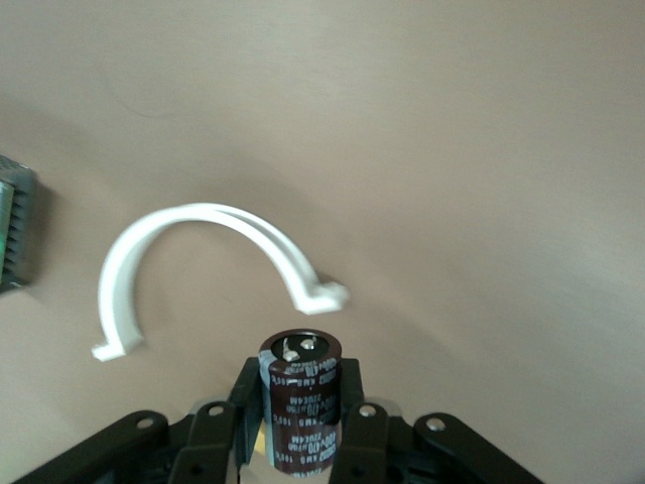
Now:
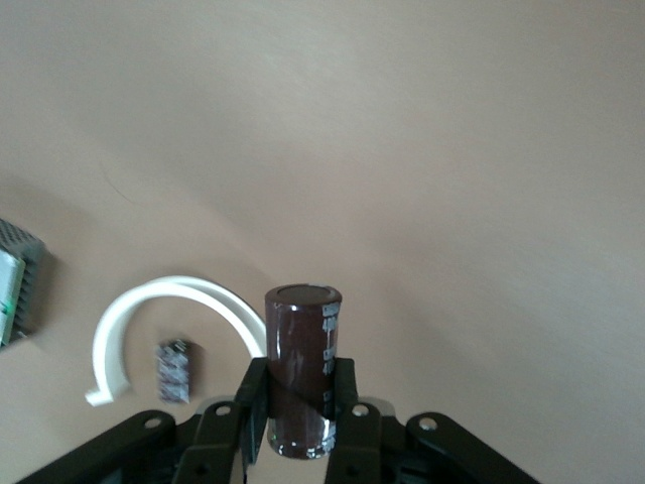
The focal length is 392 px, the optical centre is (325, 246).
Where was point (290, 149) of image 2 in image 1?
[330, 33]
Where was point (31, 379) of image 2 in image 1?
[30, 336]
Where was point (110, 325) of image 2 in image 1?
[117, 264]
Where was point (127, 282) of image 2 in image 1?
[135, 215]
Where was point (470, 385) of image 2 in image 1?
[546, 315]
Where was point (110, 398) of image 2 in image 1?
[121, 352]
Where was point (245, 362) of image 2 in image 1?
[276, 302]
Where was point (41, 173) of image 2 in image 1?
[27, 86]
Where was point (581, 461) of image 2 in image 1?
out of view
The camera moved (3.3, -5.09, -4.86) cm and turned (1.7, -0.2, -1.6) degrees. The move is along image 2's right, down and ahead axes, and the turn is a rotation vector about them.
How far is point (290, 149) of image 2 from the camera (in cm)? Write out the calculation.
Match in image 1: (330, 33)
Lens distortion: small
Corrected for the turn = (330, 33) rotated by (-1.7, 0.2, 1.6) degrees = (337, 48)
Shift in y = 48 - 149 = -101 px
Pixels from centre = 48 - 246 = -198 px
Depth = (focal length * move down - pixels from centre * move ahead) / shift = (392 * (-5.09) - (-198) * (-4.86)) / (-101) = (-1995.28 - 962.28) / (-101) = -2957.56 / (-101) = 29.3 cm
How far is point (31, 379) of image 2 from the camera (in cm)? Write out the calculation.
Match in image 1: (30, 336)
Lens distortion: small
Corrected for the turn = (30, 336) rotated by (-1.7, 0.2, 1.6) degrees = (28, 340)
Shift in y = 340 - 379 = -39 px
Pixels from centre = 340 - 246 = 94 px
Depth = (focal length * move down - pixels from centre * move ahead) / shift = (392 * (-5.09) - 94 * (-4.86)) / (-39) = (-1995.28 - (-456.84)) / (-39) = -1538.44 / (-39) = 39.4 cm
